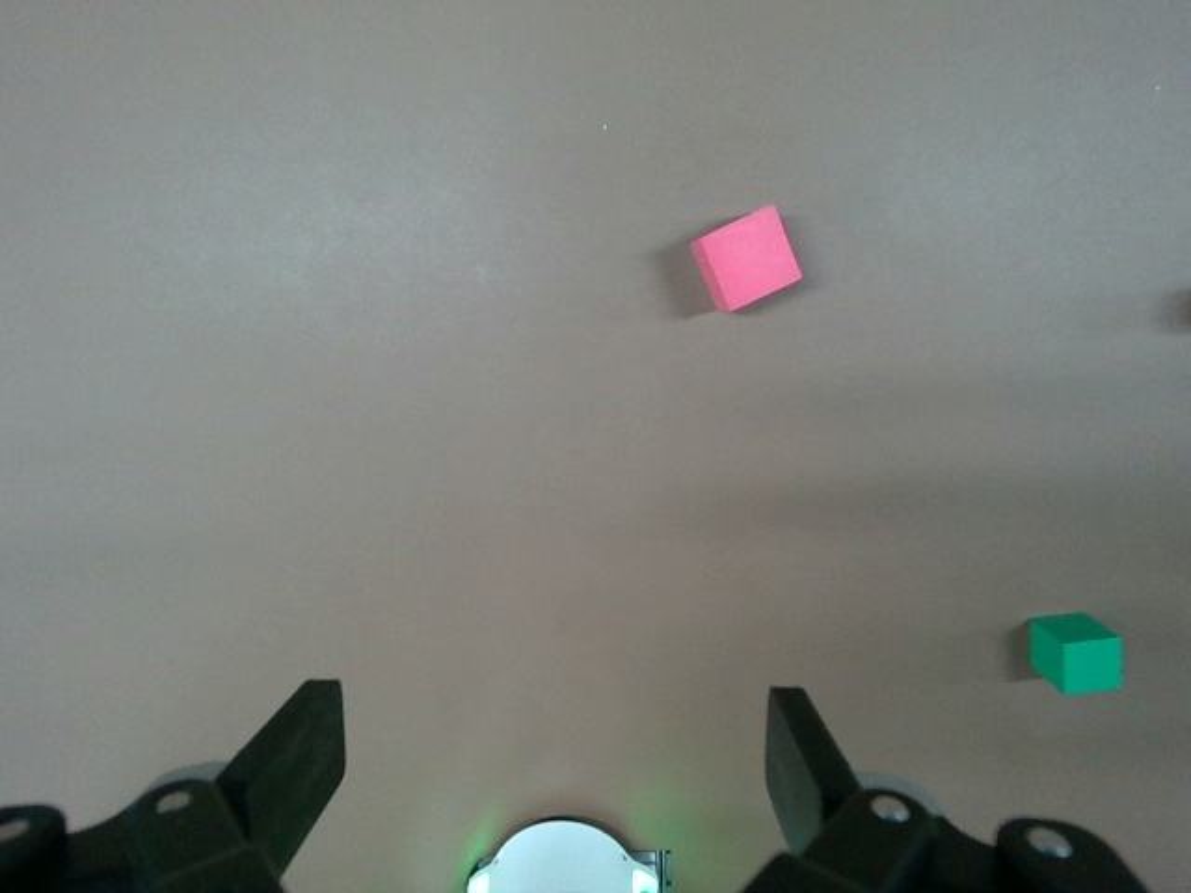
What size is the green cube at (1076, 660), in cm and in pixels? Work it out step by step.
Real span ≈ 6.9 cm
Edge pixels: (1074, 614), (1078, 693)
Apparent span = √((1078 − 1074)² + (693 − 614)²) = 79 px
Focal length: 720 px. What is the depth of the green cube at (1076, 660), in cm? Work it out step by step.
Distance from the camera = focal length × real span ÷ apparent span = 720 × 6.9 ÷ 79 = 62.9 cm
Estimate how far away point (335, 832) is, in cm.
71.2
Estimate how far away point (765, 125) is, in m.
0.569
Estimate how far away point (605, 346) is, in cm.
60.7
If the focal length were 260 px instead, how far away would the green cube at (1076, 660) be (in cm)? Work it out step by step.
Distance from the camera = focal length × real span ÷ apparent span = 260 × 6.9 ÷ 79 = 22.7 cm
